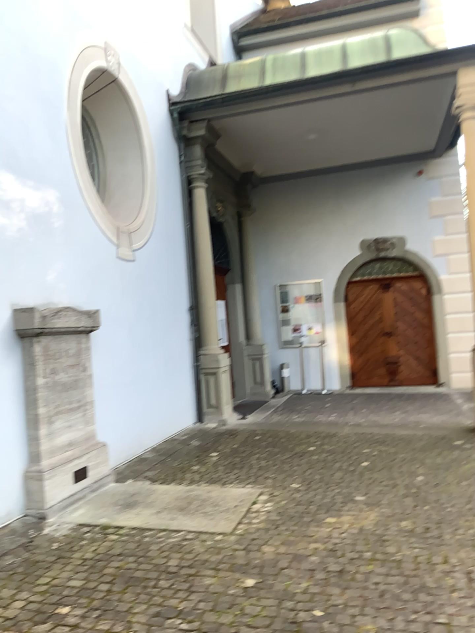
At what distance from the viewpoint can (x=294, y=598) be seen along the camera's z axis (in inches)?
100

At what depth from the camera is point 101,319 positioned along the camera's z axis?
4.88m

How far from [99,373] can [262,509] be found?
1.86m

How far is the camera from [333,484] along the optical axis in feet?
14.2

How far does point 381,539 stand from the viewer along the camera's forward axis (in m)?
3.23

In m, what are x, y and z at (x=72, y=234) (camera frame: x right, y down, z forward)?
(-1.45, -0.66, 4.62)

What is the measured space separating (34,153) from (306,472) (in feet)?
11.7

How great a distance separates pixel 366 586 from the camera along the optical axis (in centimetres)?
265

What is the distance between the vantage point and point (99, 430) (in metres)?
4.51

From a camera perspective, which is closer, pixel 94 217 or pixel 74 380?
pixel 74 380

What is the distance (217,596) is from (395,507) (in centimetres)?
167

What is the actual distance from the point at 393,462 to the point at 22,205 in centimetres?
391

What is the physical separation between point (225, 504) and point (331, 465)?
1.29 m

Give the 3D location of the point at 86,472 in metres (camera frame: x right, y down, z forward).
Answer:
(-1.19, 1.30, 4.19)

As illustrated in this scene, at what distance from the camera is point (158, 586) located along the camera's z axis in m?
2.81

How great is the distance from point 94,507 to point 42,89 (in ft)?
11.0

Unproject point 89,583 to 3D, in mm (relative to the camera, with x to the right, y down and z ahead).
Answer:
(-812, 1511, 2896)

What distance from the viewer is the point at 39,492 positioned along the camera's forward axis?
12.7ft

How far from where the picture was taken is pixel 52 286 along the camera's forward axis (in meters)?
4.31
